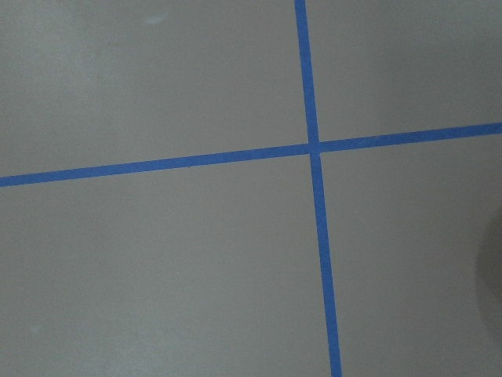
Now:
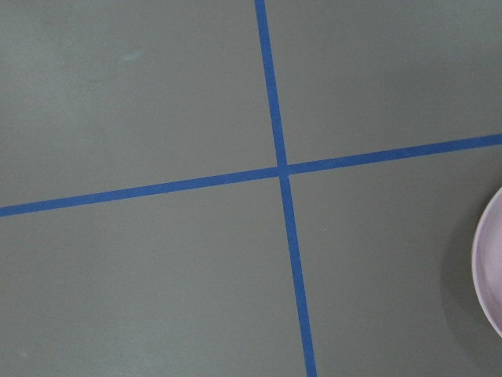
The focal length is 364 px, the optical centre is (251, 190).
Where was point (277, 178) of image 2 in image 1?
[307, 156]
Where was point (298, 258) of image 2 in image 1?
[326, 241]
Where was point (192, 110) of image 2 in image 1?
[219, 79]
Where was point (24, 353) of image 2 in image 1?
[35, 329]
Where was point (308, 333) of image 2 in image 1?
[333, 319]
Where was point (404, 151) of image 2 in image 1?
[445, 131]
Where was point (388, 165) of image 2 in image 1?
[427, 146]
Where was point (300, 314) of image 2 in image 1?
[325, 299]
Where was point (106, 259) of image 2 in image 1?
[123, 234]
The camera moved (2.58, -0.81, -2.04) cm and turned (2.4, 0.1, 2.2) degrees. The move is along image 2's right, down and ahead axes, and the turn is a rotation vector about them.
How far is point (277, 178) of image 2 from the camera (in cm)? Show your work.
Match in image 1: (307, 156)
Lens distortion: small
Without the rotation = (307, 156) rotated by (-2.4, -0.1, -2.2) degrees = (305, 169)
Disparity in x = 305 − 277 = 28 px
Pixels from centre = 305 − 251 = 54 px
Depth = (focal length × move right − pixels from centre × move ahead) / disparity = (364 × 2.58 − 54 × (-2.04)) / 28 = (939.12 − (-110.16)) / 28 = 1049.28 / 28 = 37.5 cm
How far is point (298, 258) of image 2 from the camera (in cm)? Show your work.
Match in image 1: (326, 241)
Lens distortion: small
Without the rotation = (326, 241) rotated by (-2.4, -0.1, -2.2) degrees = (328, 254)
Disparity in x = 328 − 298 = 30 px
Pixels from centre = 328 − 251 = 77 px
Depth = (focal length × move right − pixels from centre × move ahead) / disparity = (364 × 2.58 − 77 × (-2.04)) / 30 = (939.12 − (-157.08)) / 30 = 1096.2 / 30 = 36.5 cm
